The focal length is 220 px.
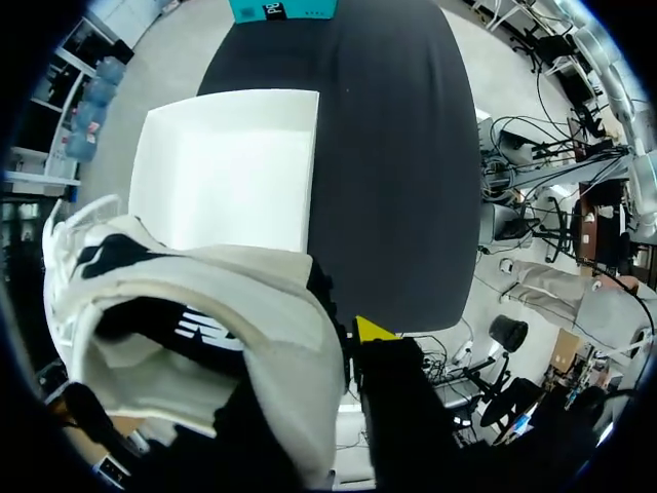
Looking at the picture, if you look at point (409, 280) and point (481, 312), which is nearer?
point (409, 280)

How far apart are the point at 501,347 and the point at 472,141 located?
2008mm

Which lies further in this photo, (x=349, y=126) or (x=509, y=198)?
(x=509, y=198)

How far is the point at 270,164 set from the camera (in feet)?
1.246

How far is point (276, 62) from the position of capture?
36.3 cm

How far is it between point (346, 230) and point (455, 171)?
0.289 metres

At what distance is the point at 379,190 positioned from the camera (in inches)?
16.00

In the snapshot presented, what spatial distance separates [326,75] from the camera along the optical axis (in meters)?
0.376

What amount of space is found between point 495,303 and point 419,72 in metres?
1.700

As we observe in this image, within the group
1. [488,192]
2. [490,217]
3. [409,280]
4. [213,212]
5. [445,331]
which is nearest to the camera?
[213,212]

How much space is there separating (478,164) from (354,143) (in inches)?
12.54

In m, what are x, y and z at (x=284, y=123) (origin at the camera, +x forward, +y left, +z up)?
(0.346, 0.088, 0.215)

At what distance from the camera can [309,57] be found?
36.8 centimetres

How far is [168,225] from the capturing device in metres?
0.358

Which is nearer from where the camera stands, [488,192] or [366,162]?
[366,162]

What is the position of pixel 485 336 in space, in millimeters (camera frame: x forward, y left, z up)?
(1344, -1262, -784)

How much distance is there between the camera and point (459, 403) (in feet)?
3.352

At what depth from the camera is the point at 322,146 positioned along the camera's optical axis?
0.390m

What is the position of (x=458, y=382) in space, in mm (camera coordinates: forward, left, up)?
(1243, -1002, -1126)

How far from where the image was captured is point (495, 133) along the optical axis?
33.89 inches

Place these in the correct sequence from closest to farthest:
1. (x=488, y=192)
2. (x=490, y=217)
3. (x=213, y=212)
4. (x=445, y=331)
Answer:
(x=213, y=212)
(x=490, y=217)
(x=488, y=192)
(x=445, y=331)

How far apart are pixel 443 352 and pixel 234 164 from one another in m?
1.694

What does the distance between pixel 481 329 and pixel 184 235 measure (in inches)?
75.59
